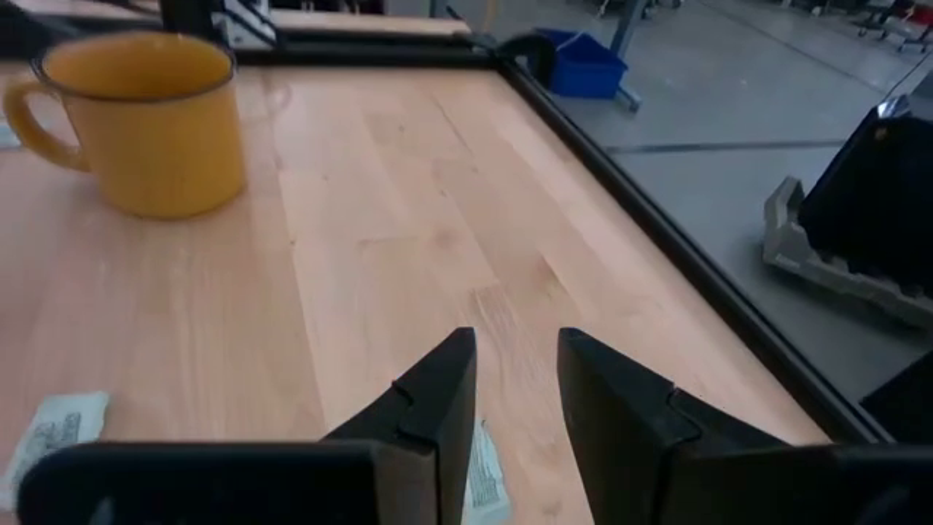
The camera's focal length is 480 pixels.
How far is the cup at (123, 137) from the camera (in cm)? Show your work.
Actual size ≈ 12.5 cm
Edges: (113, 33), (131, 213)
Apparent size = √((131 − 113)² + (213 − 33)²) = 181 px
Depth = focal length × actual size ÷ apparent size = 480 × 12.5 ÷ 181 = 33.1 cm
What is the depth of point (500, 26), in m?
3.129
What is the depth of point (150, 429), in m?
0.233
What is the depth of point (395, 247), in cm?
35.7
